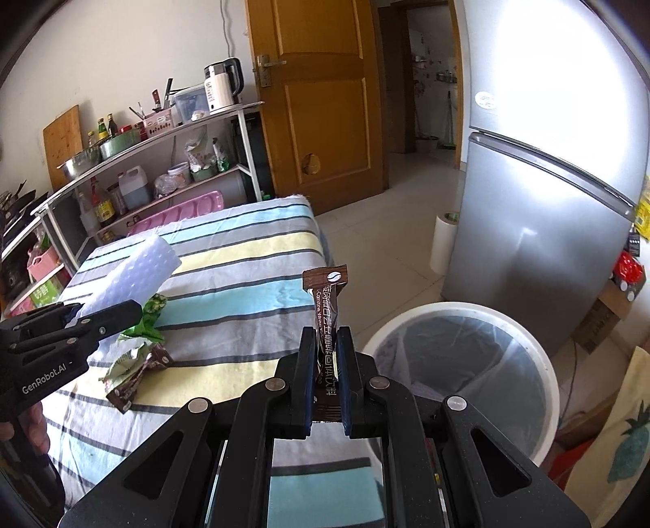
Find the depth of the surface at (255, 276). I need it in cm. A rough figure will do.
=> 30 cm
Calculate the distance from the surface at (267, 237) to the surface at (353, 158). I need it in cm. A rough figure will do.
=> 126 cm
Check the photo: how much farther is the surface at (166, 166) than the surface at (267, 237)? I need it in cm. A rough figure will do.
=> 77 cm
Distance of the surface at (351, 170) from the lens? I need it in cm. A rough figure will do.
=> 146 cm
